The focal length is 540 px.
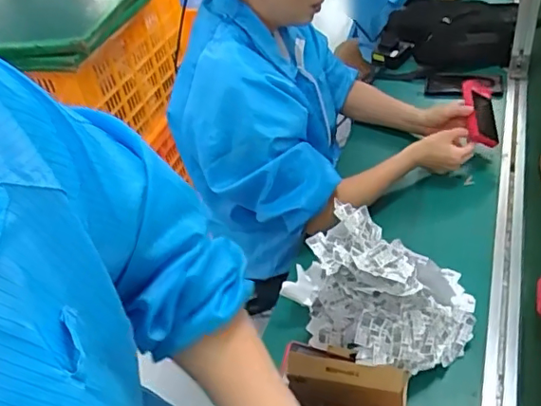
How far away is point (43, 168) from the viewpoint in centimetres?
29.8

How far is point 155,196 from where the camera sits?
443 mm

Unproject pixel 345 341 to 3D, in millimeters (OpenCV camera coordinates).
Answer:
(101, 189, 743)

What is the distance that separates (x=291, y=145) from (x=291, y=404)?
0.528 meters

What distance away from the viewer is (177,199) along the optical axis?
45.2cm

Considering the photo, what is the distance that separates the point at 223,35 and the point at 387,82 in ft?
1.710

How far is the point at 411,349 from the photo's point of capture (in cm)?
66.4

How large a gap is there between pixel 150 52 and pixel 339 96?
1421 mm

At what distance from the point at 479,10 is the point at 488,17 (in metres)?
0.032

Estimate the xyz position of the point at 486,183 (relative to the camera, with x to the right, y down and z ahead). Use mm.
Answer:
(392, -35, 989)

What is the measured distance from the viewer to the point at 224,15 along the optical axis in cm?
107.6

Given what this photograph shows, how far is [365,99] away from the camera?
1226 millimetres

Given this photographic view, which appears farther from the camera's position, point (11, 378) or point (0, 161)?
point (0, 161)

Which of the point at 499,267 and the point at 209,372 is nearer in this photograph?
the point at 209,372

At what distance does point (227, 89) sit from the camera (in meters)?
0.977

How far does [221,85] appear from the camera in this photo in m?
0.990

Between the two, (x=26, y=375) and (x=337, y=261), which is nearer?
(x=26, y=375)

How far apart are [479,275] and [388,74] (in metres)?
0.746

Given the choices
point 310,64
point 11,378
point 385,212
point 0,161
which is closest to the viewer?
point 11,378

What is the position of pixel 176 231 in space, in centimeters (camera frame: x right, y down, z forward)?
(-7.7, 2.4, 44.6)

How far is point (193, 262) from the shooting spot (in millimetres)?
439

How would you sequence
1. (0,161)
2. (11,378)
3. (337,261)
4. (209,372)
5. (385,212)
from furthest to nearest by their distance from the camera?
(385,212), (337,261), (209,372), (0,161), (11,378)

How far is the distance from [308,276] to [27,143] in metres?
0.566
